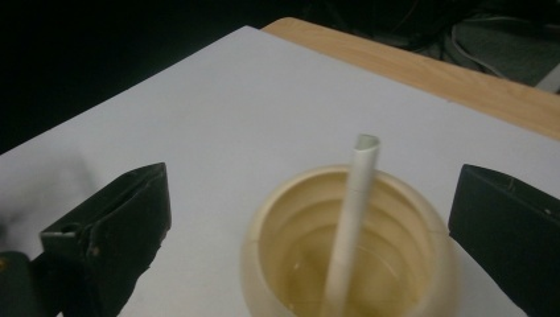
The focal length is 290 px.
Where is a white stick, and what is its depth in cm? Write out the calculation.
Position in the image: (362, 168)
Endpoints: (338, 224), (359, 229)
Apparent span = √((359 - 338)² + (229 - 224)²) = 22 px
Physical span ≈ 1.1 cm
Distance from the camera = focal length · physical span / apparent span = 290 · 1.1 / 22 = 14.5 cm
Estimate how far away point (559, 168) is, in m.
0.24
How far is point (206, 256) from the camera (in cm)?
24.8
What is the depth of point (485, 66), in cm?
131.6
